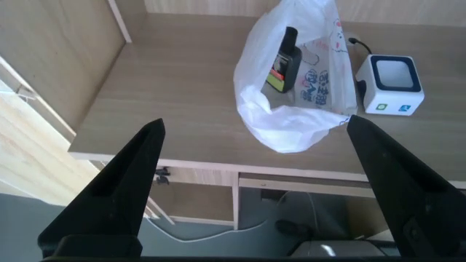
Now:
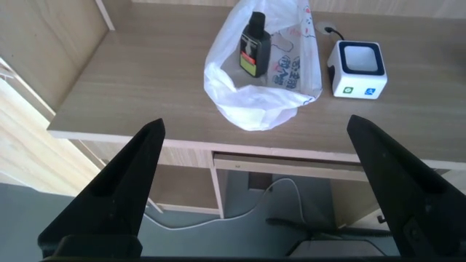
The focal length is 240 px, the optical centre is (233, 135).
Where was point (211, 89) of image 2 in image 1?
[246, 111]
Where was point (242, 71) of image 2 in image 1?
[269, 87]
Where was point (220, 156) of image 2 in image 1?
[245, 175]
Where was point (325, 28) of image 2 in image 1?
[349, 39]
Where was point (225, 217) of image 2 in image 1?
[238, 229]
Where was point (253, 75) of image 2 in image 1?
[280, 90]
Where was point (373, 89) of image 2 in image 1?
[409, 106]
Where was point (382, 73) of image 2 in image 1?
[419, 90]
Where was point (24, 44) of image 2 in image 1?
[45, 63]
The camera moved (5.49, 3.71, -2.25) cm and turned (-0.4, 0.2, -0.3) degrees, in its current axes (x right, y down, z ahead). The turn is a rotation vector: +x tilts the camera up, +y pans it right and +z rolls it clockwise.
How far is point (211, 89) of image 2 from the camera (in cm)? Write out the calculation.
Same point in image 1: (246, 111)
Lens distortion: small
Without the rotation = (246, 111) rotated by (0.4, -0.2, 0.3) degrees = (245, 109)
Shift in x = 245 - 211 = 34 px
Pixels from centre = 245 - 233 = 12 px
Depth = (focal length · move right - pixels from centre · move ahead) / shift = (240 · 5.49 - 12 · (-2.25)) / 34 = (1317.6 - (-27)) / 34 = 1344.6 / 34 = 39.5 cm
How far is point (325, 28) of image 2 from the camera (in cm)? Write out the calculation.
Same point in image 1: (349, 39)
Lens distortion: small
Without the rotation = (349, 39) rotated by (0.4, -0.2, 0.3) degrees = (349, 38)
Shift in x = 349 - 325 = 24 px
Pixels from centre = 349 - 233 = 116 px
Depth = (focal length · move right - pixels from centre · move ahead) / shift = (240 · 5.49 - 116 · (-2.25)) / 24 = (1317.6 - (-261)) / 24 = 1578.6 / 24 = 65.8 cm
